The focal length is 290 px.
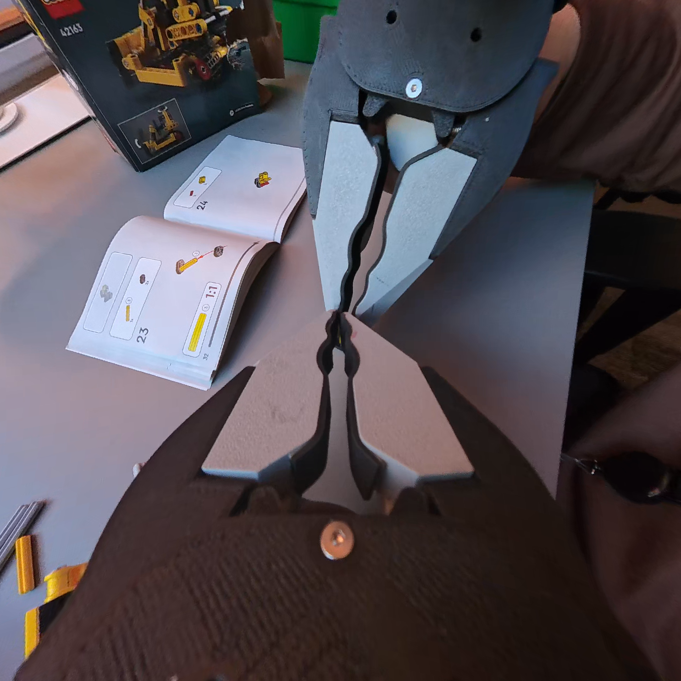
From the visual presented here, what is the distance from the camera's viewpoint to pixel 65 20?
0.578ft

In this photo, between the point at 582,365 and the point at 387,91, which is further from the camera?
the point at 582,365

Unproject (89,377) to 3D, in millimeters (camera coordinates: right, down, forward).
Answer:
(-153, 23, 174)

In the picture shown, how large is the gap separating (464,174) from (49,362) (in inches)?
9.97

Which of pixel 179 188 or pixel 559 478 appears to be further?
pixel 179 188

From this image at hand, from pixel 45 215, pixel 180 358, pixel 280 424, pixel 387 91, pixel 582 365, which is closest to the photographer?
pixel 280 424

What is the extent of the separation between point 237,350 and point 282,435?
0.402 feet

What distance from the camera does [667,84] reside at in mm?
168

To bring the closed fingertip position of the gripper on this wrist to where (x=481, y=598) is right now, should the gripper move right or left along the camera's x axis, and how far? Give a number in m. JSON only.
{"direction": "right", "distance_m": 0.022}

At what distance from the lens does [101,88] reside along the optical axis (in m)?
0.206

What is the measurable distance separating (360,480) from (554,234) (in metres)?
0.251

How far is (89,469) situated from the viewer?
0.498 feet

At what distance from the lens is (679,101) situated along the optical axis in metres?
0.175

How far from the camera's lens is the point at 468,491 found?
61mm

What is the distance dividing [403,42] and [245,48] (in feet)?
0.693

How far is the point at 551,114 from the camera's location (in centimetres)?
17.5

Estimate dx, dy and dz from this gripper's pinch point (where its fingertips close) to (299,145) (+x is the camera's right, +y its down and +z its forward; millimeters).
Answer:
(-40, -174, 125)

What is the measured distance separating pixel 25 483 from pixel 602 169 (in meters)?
0.416

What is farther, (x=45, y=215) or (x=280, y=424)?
(x=45, y=215)

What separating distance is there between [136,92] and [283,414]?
29.4cm

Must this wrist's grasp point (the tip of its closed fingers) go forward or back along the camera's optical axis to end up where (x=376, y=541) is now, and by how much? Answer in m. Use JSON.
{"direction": "back", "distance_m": 0.103}

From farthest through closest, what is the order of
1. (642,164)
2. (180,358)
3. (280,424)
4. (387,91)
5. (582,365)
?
(582,365) > (642,164) > (180,358) > (387,91) > (280,424)

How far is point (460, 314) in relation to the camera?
19.4 cm

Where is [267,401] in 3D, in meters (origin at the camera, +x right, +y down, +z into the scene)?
(-0.021, 0.018, 0.082)

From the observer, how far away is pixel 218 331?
0.170m

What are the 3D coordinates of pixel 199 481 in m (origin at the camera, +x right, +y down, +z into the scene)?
(-0.031, 0.031, 0.063)

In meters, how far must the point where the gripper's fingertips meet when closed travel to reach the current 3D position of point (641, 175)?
0.263
